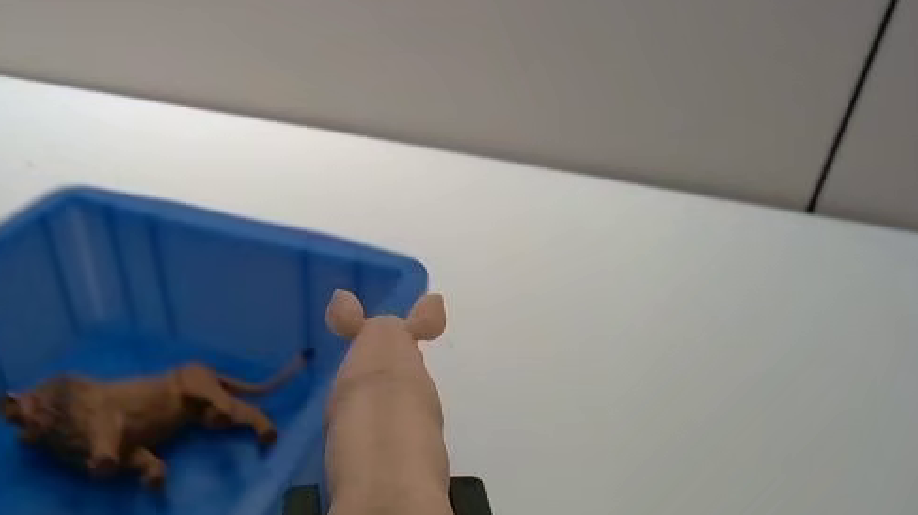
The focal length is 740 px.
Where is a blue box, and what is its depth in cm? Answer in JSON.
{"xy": [215, 222], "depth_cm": 30.8}
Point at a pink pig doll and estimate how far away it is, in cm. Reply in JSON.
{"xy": [386, 470], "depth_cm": 15.8}
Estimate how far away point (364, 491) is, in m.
0.15
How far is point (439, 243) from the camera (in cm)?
44.2
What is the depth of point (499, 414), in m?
0.33
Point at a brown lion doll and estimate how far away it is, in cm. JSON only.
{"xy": [132, 410], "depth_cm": 28.8}
